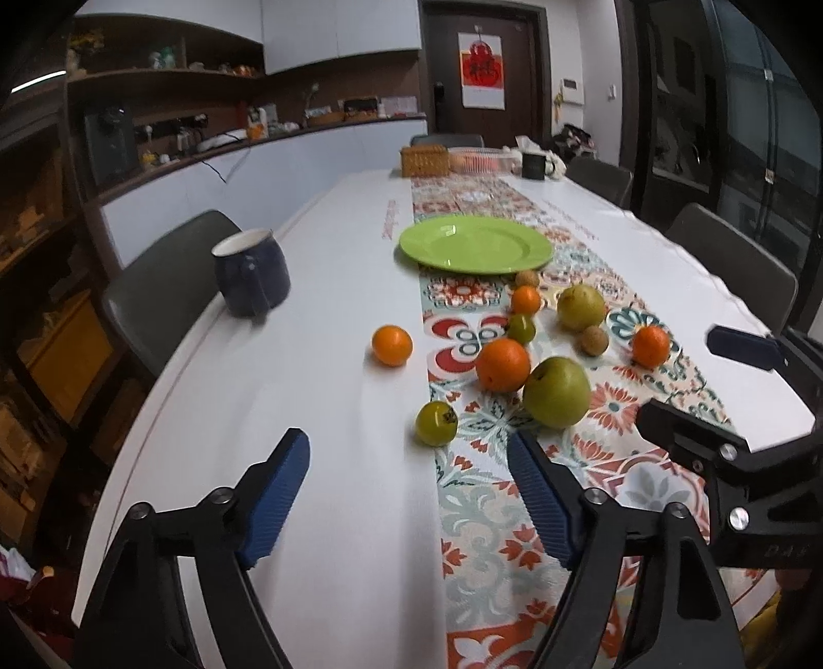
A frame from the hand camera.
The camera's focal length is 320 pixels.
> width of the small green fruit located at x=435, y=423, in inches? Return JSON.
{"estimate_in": 1.1}
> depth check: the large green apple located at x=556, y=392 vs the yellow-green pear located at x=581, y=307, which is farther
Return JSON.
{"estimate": "yellow-green pear"}
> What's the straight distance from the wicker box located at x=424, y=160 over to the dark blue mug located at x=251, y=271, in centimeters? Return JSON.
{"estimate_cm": 82.8}
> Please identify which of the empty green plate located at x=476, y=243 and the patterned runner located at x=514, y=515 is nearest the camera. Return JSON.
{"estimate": "patterned runner"}
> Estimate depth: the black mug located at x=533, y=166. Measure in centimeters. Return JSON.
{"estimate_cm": 86.4}
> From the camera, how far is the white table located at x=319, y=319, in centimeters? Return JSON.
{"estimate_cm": 32.9}
